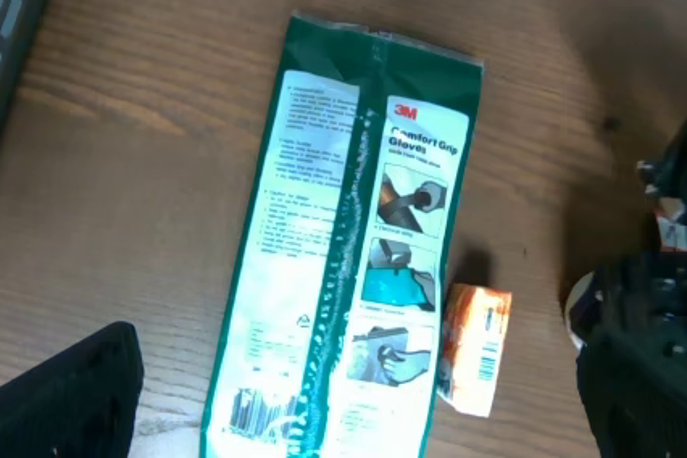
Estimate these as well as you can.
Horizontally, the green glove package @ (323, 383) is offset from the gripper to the left.
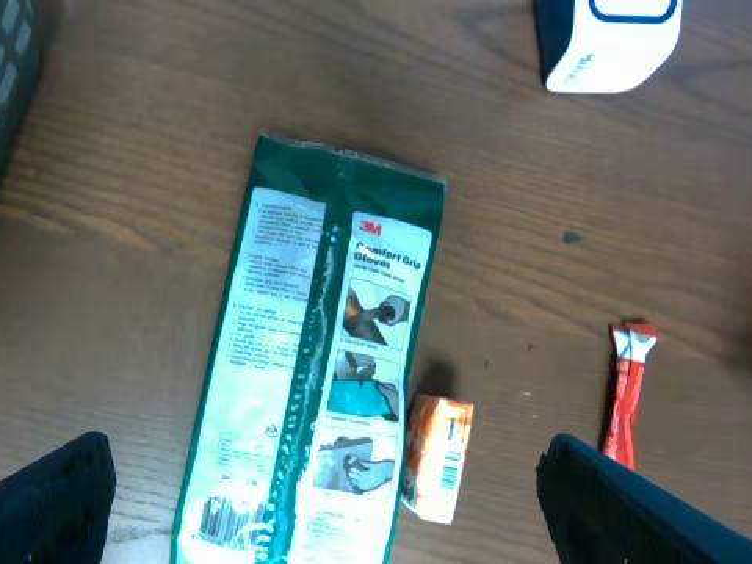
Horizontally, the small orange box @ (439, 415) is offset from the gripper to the right.
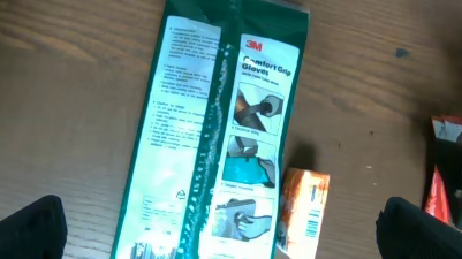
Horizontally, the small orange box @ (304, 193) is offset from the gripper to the right.
